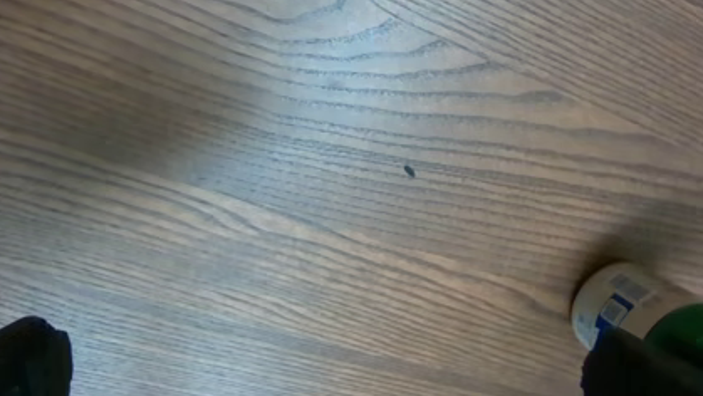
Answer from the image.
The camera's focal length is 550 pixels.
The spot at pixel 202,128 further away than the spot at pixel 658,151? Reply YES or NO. NO
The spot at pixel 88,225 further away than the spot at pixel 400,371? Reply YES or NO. NO
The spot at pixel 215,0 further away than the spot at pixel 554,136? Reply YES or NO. NO
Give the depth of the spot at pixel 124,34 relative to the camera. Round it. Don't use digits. twenty-six centimetres
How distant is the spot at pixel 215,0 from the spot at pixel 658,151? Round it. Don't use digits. thirty centimetres
